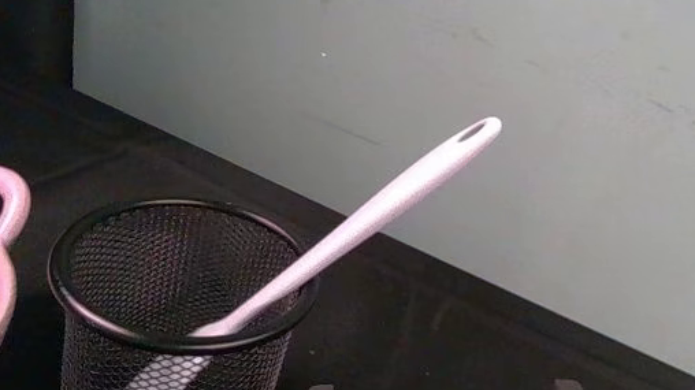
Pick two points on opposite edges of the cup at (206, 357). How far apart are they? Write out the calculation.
Real span ≈ 7.7 cm
Endpoints: (61, 369), (285, 352)
Span in pixels = √((285 − 61)² + (369 − 352)²) = 225 px
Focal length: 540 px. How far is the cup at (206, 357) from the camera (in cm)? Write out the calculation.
Depth = focal length × real span ÷ span in pixels = 540 × 7.7 ÷ 225 = 18.5 cm
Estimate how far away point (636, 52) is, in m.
0.61
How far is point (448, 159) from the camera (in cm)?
18.3
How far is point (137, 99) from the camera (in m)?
0.84
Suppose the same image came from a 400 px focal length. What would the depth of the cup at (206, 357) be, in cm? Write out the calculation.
Depth = focal length × real span ÷ span in pixels = 400 × 7.7 ÷ 225 = 13.7 cm
